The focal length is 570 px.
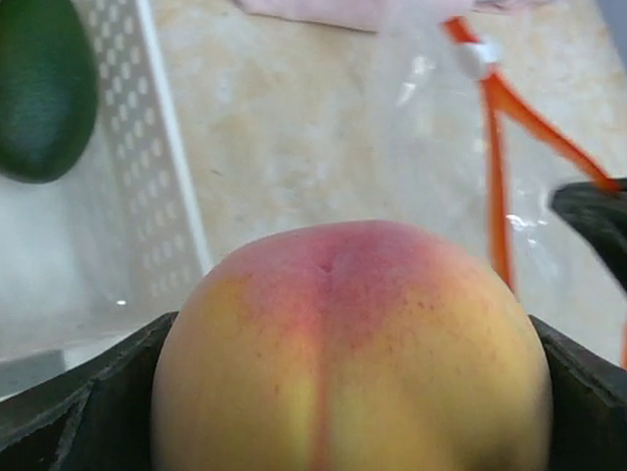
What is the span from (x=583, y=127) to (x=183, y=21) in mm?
411

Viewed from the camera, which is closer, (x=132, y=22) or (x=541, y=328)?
(x=541, y=328)

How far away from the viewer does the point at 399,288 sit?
0.096 meters

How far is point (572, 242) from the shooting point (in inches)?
20.37

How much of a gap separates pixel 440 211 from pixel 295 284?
0.359 metres

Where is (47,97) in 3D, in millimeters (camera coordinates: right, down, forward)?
(-118, -61, 261)

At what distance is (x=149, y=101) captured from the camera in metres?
0.263

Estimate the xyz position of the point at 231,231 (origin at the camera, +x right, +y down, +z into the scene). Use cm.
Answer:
(-4.9, -0.2, 35.2)

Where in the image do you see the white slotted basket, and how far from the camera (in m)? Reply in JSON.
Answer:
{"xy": [151, 185], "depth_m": 0.269}

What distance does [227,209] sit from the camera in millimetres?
353

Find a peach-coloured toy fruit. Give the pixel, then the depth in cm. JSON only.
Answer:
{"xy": [352, 410], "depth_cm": 8.6}

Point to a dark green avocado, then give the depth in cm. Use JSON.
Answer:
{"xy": [25, 79], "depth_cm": 25.5}

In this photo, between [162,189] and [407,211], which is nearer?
[162,189]

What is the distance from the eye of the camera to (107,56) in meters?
0.292

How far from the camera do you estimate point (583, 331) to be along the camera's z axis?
0.498 metres

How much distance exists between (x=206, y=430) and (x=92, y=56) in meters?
0.244

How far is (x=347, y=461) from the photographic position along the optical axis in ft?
0.279

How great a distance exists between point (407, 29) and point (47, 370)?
0.355 m

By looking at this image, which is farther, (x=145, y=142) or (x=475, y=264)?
(x=145, y=142)

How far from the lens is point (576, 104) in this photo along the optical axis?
1.871 ft
